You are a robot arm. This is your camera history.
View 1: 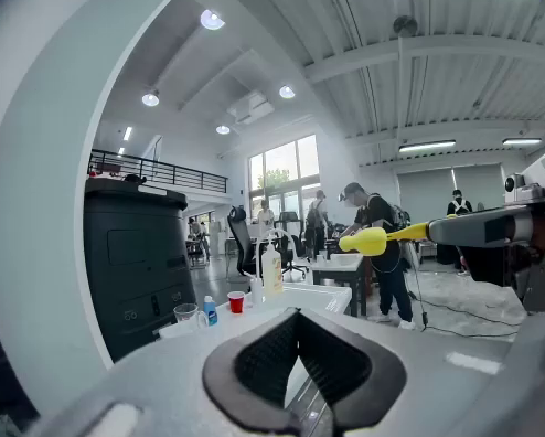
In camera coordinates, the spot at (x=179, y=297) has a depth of 0.70 meters.
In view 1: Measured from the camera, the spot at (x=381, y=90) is 1.61 meters away.
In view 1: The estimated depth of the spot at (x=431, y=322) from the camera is 1.17 meters.
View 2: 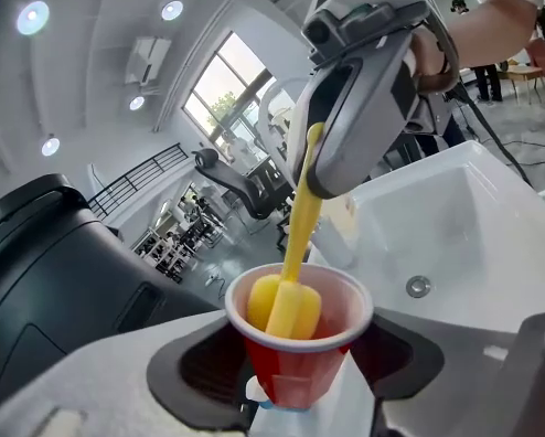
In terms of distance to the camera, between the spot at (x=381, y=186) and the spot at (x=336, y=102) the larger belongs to the spot at (x=381, y=186).
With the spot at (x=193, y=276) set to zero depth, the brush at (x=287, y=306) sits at -3.26 meters.
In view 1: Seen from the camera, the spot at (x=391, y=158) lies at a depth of 3.65 meters.
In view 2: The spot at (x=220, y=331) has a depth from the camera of 0.07 meters.
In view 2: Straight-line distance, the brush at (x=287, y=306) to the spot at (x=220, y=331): 0.04 meters.
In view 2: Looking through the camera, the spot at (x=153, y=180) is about 4.92 meters away.
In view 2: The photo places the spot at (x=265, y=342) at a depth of 0.06 meters.
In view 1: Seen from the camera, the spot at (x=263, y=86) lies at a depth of 4.22 meters.
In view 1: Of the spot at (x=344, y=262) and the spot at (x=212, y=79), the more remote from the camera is the spot at (x=212, y=79).
